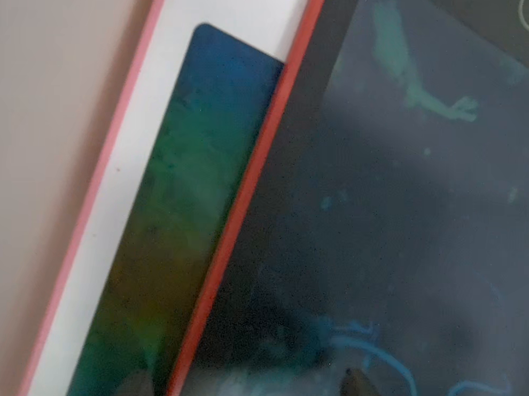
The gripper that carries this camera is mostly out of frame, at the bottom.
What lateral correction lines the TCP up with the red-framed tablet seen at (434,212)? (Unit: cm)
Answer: right: 5.9 cm
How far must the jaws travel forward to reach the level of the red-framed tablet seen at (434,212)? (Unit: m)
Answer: 0.031 m
